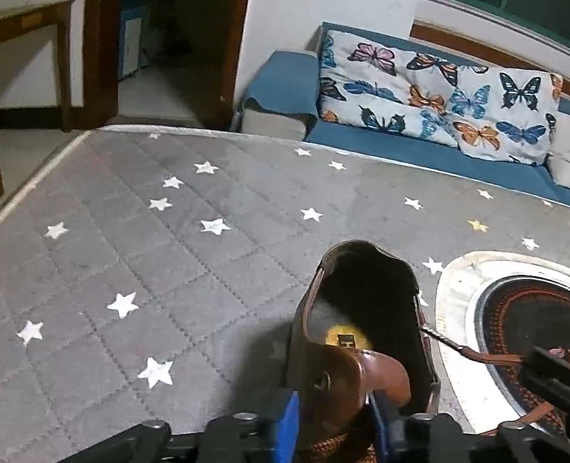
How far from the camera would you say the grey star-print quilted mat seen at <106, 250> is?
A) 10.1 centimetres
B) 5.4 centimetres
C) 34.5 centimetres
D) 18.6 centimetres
C

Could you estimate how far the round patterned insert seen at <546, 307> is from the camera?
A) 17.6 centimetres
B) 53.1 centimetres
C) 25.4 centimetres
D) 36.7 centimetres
D

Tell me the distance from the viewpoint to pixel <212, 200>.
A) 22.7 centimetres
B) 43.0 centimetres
B

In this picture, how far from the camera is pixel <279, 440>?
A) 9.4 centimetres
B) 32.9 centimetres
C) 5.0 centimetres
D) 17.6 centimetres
A

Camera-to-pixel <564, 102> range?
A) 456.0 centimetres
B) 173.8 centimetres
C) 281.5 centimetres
B

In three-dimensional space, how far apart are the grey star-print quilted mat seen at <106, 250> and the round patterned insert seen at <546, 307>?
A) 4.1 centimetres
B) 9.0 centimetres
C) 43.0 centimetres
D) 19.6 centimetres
C

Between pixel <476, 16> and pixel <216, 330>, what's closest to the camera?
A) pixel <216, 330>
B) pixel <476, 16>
A

